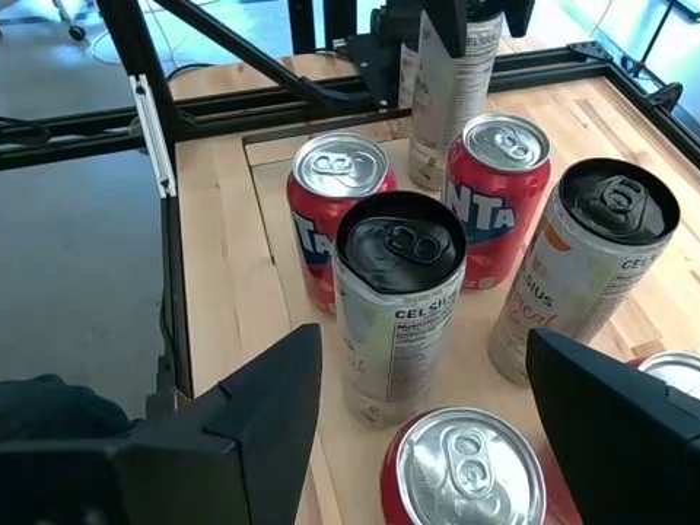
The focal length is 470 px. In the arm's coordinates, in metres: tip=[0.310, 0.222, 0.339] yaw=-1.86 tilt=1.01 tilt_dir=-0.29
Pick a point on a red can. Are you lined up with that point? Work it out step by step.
Red can: at (468, 467)
Going straight down, the gripper lands at: (421, 448)
Error right in the picture ≈ 0.018 m
Error up in the picture ≈ -0.007 m
Picture right, in the arm's axes = (cos(yaw), sin(yaw)) = (cos(-1.86), sin(-1.86)) = (-0.285, -0.958)
Picture up, in the arm's axes = (-sin(yaw), cos(yaw)) = (0.958, -0.285)
Move = error right × picture right + error up × picture up = 0.018 × (-0.285, -0.958) + (-0.007) × (0.958, -0.285) = (-0.012, -0.015) m
Goal = tip + move = (0.310, 0.222) + (-0.012, -0.015) = (0.298, 0.207) m
Distance to move = √((-0.012)² + (-0.015)²) = 0.019 m
Lined up (within 0.02 m)? 0.019 < 0.02, so yes
